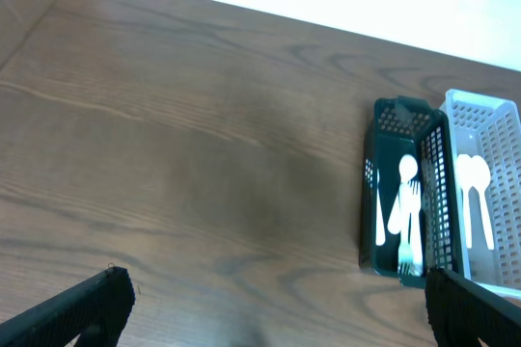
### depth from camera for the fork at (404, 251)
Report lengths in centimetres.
49.4

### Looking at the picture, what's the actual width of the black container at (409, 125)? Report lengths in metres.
0.136

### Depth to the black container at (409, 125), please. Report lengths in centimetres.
56.2

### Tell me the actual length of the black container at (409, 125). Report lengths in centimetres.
30.1

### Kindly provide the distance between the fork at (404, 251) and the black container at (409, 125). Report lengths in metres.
0.223

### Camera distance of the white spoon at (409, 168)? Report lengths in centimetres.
56.0

